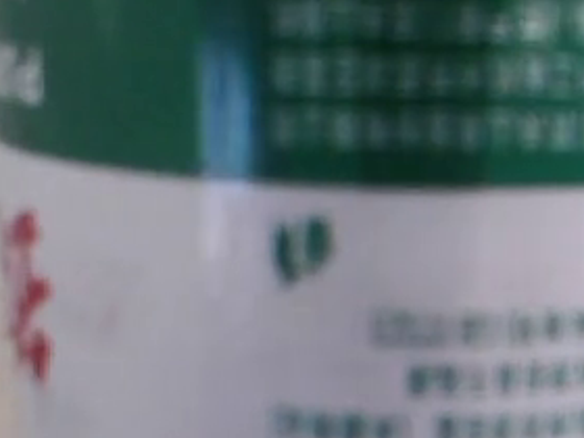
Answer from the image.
### Looking at this photo, what's the depth of the spot at pixel [555, 188]?
5.7 centimeters.

### The spot at pixel [136, 422] — depth?
6.4 centimeters.

### Estimate, in the real 3D scene, the distance from the spot at pixel [557, 147] to the spot at pixel [126, 21].
2.5 centimeters.

### Estimate how far from the lens the spot at pixel [297, 113] is.
5.6 centimeters.

